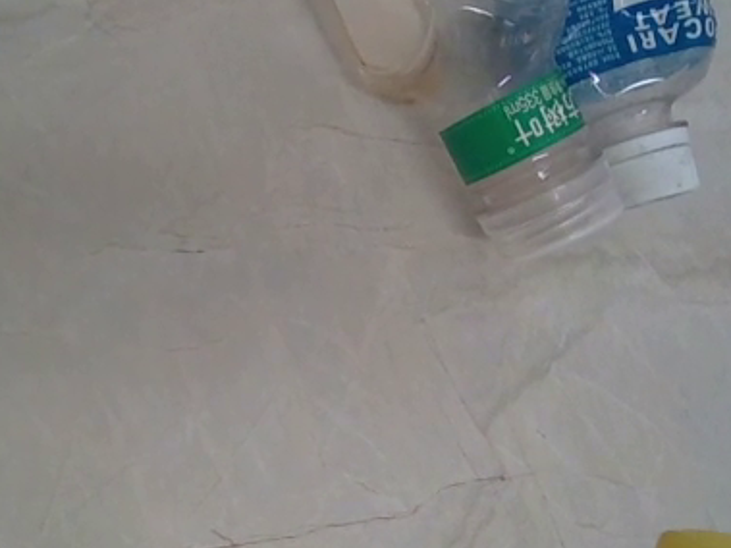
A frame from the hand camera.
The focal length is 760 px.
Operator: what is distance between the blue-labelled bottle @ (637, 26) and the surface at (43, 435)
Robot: 21.4 cm
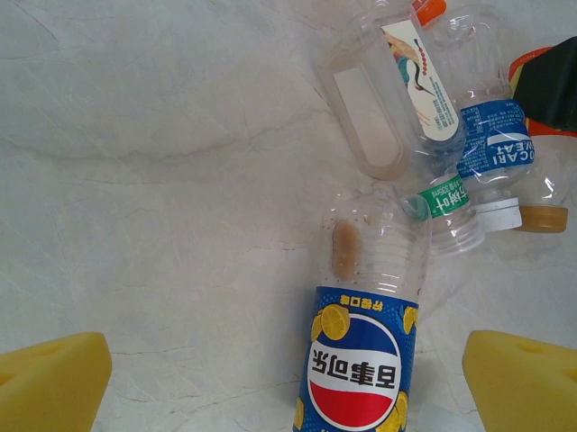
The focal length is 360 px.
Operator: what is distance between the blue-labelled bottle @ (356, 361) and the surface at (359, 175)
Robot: 13.3 cm
